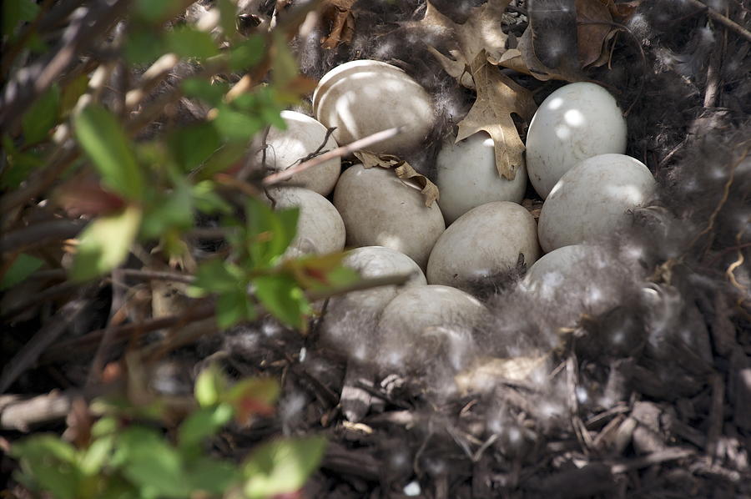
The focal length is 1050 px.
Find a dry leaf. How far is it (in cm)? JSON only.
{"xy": [498, 114], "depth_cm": 48.6}
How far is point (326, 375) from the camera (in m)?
0.35
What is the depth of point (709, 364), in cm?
33.3
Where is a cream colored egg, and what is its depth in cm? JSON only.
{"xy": [374, 104], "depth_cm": 47.5}
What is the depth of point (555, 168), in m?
0.47
